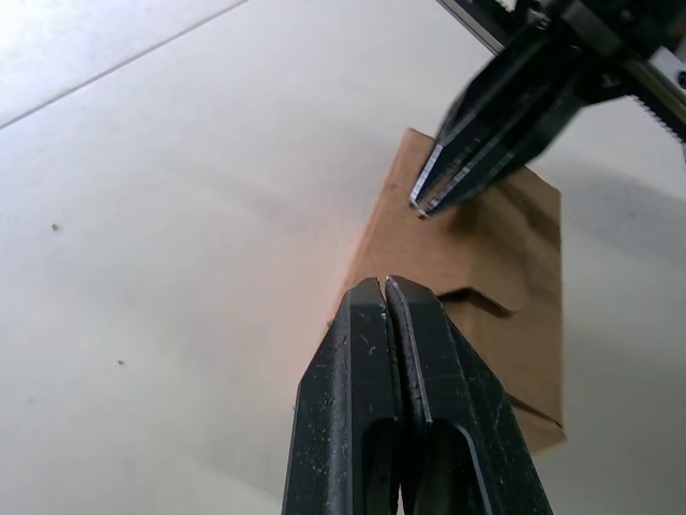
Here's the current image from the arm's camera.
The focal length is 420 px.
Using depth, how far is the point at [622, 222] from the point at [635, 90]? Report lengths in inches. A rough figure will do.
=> 7 inches
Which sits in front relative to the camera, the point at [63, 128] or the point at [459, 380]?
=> the point at [459, 380]
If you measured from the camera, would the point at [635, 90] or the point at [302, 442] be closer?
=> the point at [302, 442]
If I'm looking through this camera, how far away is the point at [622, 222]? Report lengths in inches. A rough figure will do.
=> 11 inches
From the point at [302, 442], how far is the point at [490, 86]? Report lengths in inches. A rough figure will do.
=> 5 inches
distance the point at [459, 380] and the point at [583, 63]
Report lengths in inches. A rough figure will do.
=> 5 inches
